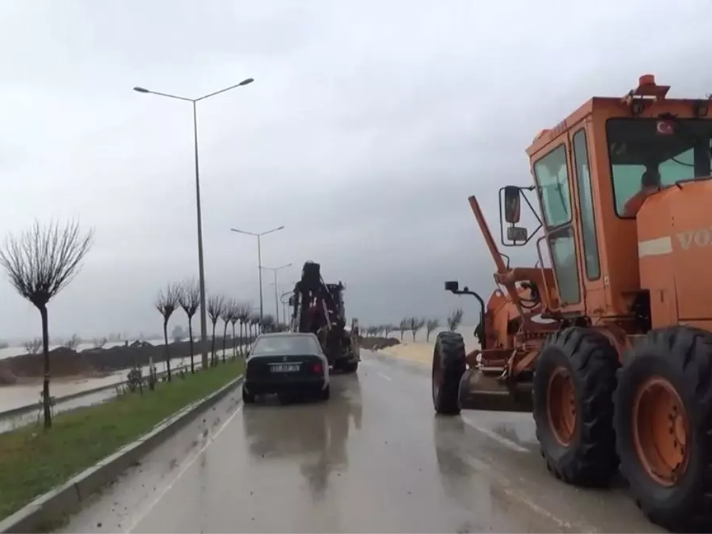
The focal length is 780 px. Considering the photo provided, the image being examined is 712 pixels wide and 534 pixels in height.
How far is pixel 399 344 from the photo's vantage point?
2408 inches

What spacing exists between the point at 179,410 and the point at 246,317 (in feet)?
116

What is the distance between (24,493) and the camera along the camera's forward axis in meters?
7.18

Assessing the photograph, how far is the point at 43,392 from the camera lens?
13.6 m

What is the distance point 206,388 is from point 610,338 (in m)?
14.7

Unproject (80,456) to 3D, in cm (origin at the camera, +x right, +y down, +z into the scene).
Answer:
(-319, 220, 924)

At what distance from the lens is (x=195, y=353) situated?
240 feet

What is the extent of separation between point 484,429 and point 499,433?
38cm

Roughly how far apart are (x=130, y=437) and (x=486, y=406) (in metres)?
5.03

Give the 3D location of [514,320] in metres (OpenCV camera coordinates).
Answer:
(2.22, 0.75, 10.86)

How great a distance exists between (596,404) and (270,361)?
10479 mm

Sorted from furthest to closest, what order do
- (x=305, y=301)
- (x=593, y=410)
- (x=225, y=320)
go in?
1. (x=225, y=320)
2. (x=305, y=301)
3. (x=593, y=410)

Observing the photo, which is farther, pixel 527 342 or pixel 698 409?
pixel 527 342

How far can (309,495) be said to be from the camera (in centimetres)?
735

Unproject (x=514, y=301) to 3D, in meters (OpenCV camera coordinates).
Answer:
(2.10, 0.45, 10.27)

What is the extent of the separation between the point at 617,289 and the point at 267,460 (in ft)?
15.5

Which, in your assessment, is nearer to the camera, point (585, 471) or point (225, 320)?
point (585, 471)

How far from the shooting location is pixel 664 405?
18.2ft

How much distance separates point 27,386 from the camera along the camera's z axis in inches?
1490

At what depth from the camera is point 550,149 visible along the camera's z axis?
27.0ft

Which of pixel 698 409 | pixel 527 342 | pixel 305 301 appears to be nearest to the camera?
pixel 698 409

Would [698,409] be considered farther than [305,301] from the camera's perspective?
No

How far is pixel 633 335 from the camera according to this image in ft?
22.2
